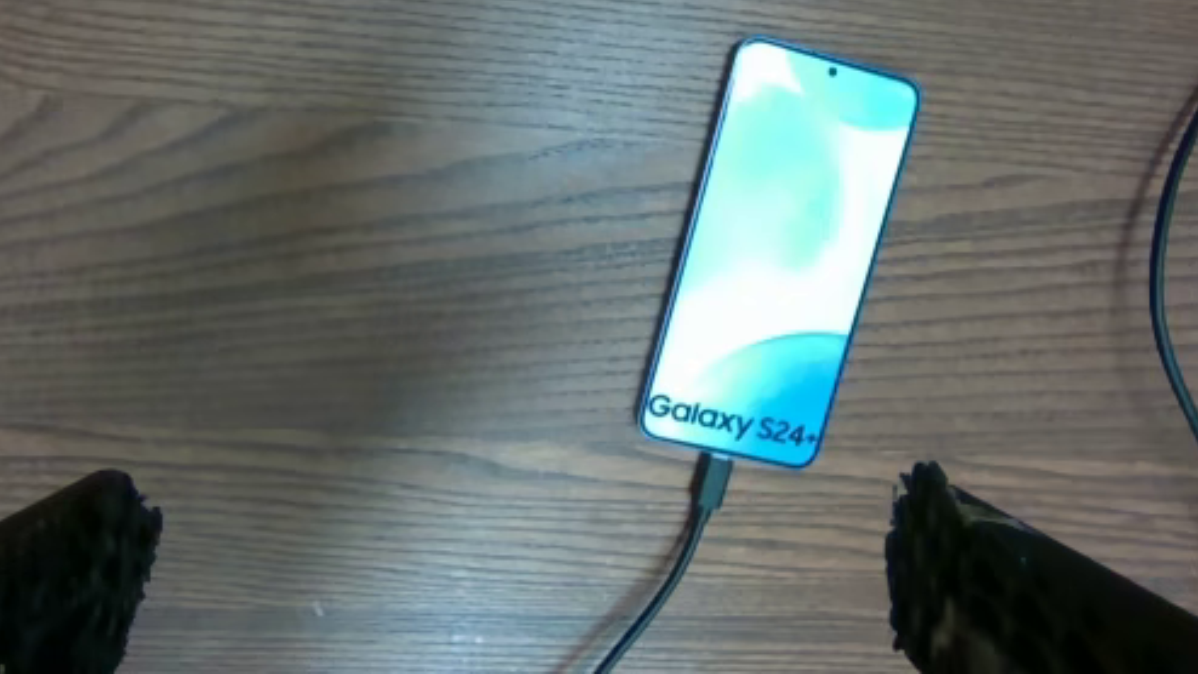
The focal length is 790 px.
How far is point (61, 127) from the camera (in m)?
0.280
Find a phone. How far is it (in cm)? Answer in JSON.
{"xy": [816, 115], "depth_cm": 29.8}
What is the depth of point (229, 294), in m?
0.293
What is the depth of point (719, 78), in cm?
30.1
